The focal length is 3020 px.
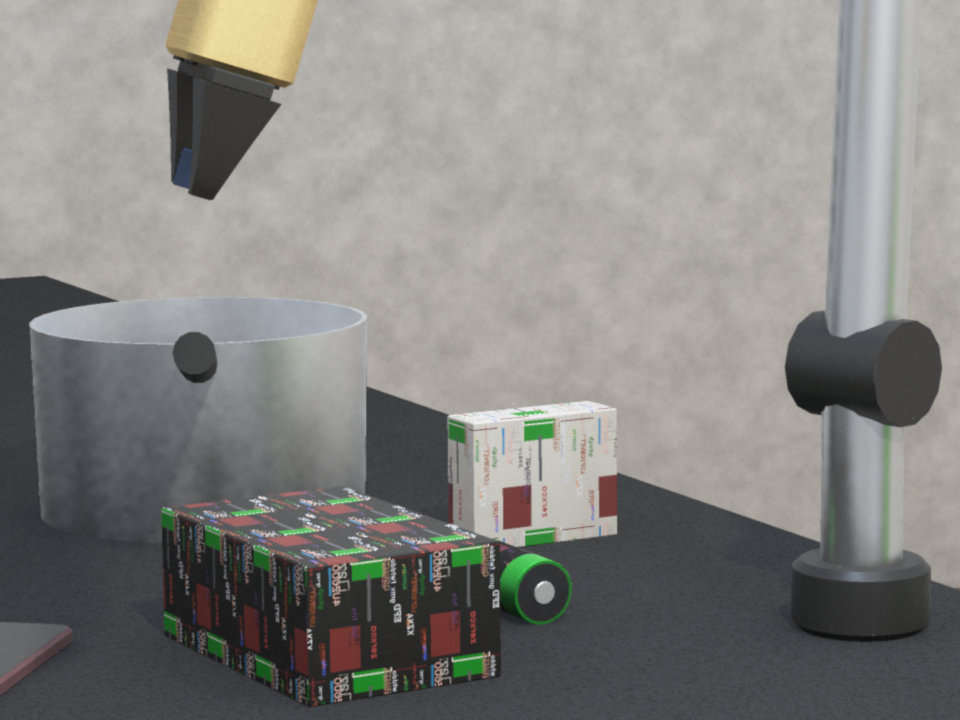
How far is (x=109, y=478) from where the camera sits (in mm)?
1722

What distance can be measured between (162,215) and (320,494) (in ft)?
11.07

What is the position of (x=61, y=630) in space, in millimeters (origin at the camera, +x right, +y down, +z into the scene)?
(-206, 133, 1483)

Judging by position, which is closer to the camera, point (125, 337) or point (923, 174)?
point (125, 337)

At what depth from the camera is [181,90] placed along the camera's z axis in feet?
3.95

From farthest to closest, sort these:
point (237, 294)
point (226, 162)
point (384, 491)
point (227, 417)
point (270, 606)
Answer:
1. point (237, 294)
2. point (384, 491)
3. point (227, 417)
4. point (270, 606)
5. point (226, 162)

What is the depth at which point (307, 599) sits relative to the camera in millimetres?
1361

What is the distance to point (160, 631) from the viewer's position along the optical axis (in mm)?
1514

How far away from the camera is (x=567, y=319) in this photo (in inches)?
198.29

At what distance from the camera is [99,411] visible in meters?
1.72

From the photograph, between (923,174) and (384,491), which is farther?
(923,174)

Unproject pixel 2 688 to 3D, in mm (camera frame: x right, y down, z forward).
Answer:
(-220, 152, 1393)

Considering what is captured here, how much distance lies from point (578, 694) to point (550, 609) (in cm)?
13.6

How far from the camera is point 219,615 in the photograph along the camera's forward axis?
1.44 m

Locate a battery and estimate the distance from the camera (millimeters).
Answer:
(532, 585), 1514 millimeters

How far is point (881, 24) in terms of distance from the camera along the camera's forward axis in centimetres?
145.0

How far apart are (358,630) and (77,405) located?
1.324 ft

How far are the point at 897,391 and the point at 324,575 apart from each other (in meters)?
0.30
